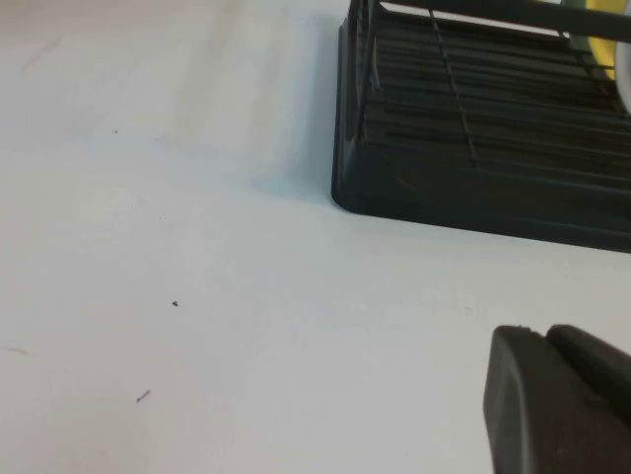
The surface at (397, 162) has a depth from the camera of 38.5cm.
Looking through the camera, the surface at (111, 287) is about 33.6cm away.
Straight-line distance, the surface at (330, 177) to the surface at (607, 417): 36.1cm.
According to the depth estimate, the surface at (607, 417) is 8.6cm from the camera.
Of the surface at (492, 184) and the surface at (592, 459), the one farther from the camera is the surface at (492, 184).
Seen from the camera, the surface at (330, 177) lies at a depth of 43.8cm.
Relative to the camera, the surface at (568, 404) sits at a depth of 8.8cm.
